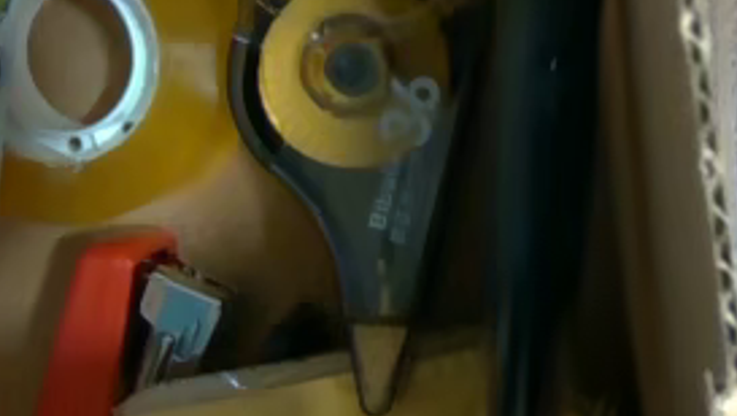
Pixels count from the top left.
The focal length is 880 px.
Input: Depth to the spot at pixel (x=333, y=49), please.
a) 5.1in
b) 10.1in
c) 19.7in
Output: a
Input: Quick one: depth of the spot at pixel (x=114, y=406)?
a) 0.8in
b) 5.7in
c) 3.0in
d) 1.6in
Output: b
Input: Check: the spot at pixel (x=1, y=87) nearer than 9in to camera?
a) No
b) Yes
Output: b
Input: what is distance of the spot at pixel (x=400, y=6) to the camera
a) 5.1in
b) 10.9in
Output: a
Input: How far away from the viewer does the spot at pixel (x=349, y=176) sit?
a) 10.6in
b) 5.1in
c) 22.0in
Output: b
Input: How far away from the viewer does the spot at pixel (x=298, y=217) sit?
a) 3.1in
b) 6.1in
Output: b
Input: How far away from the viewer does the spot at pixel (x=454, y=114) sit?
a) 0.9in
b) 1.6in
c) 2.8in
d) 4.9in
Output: d
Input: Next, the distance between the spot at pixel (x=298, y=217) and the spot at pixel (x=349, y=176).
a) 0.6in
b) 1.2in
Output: b
